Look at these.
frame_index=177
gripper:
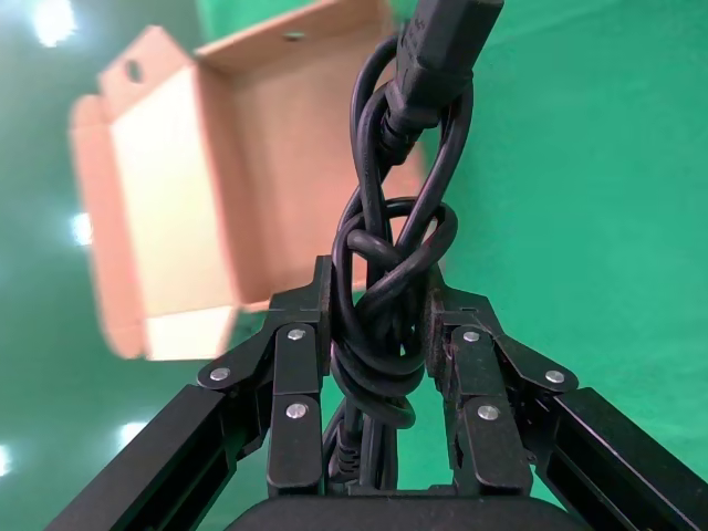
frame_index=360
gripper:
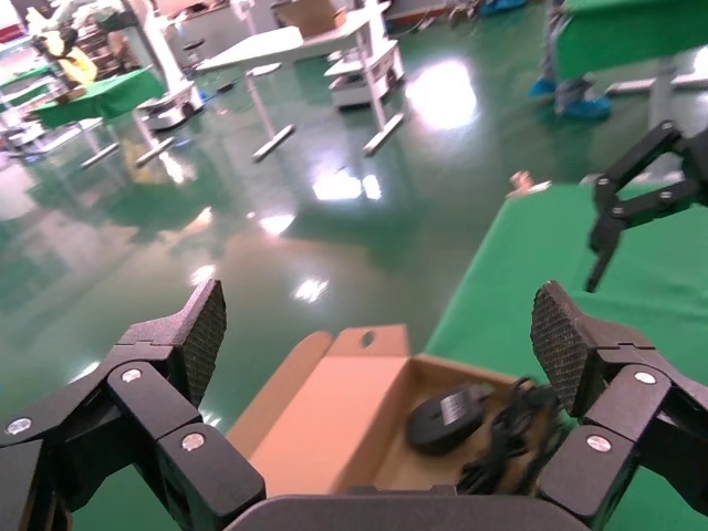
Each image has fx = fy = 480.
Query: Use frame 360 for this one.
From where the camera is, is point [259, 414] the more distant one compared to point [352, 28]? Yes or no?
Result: no
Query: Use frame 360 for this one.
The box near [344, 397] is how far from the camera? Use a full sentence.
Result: The camera sees the box near [344, 397] at a depth of 61.7 cm.
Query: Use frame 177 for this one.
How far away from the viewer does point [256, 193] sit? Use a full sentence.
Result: Point [256, 193] has a depth from the camera of 45.6 cm.
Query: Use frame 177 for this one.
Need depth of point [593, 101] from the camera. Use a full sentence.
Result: In camera coordinates, point [593, 101] has a depth of 37.5 cm.
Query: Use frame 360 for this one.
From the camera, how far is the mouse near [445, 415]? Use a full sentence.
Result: The distance from the camera to the mouse near [445, 415] is 54.0 cm.
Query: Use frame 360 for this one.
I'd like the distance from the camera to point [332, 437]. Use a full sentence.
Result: The z-distance from the camera to point [332, 437] is 56.8 cm.
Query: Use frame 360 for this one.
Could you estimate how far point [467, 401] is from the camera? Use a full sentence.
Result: The picture puts point [467, 401] at a depth of 53.4 cm.
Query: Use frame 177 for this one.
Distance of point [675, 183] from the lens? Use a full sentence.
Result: The range from the camera to point [675, 183] is 35.8 cm.
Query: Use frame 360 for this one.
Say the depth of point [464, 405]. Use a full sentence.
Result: From the look of it, point [464, 405] is 53.2 cm from the camera.
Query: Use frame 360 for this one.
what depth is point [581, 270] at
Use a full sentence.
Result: The camera is separated from point [581, 270] by 71.8 cm.
